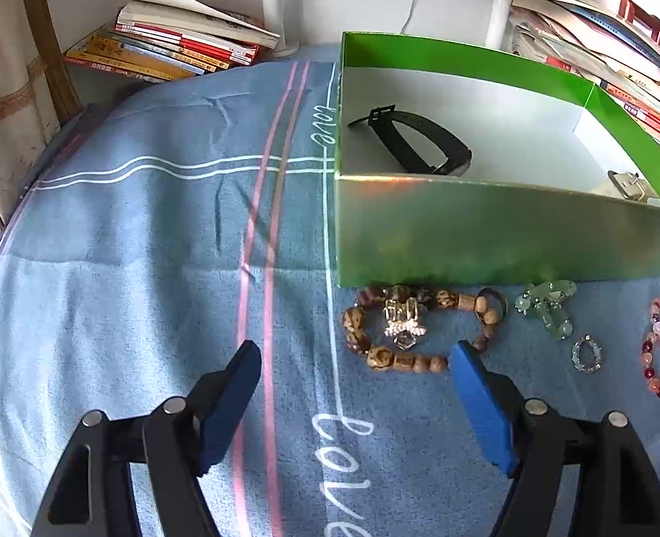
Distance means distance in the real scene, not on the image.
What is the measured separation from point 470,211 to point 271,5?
1.411 feet

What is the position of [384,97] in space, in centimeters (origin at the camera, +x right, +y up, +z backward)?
(4.8, 15.8, -25.3)

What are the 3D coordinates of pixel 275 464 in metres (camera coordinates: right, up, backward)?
(-0.024, -0.082, -0.111)

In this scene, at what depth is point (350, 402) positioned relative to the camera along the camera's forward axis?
0.126 meters

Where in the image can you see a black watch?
[415, 144]

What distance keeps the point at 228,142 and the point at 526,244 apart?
0.231 m

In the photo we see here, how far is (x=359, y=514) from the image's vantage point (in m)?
0.098

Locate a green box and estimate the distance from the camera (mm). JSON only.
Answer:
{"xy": [506, 235], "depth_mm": 116}

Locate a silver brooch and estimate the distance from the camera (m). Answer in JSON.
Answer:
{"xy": [402, 321], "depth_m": 0.137}

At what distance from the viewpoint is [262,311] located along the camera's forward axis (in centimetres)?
15.2

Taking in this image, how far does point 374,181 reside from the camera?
0.097 meters

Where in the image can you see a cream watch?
(629,185)

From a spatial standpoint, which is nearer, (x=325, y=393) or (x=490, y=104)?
(x=325, y=393)

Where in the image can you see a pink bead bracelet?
[657, 346]

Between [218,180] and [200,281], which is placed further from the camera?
[218,180]

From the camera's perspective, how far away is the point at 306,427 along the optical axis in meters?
0.121

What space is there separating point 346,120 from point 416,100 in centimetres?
7.6

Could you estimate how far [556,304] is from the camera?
136 millimetres

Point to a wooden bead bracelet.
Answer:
[360,334]

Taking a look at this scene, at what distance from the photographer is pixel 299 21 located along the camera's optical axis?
1.289 ft

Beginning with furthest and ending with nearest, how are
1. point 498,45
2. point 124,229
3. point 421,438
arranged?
point 498,45, point 124,229, point 421,438

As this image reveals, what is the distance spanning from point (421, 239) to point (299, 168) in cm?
12.2

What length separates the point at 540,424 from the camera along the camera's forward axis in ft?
0.191
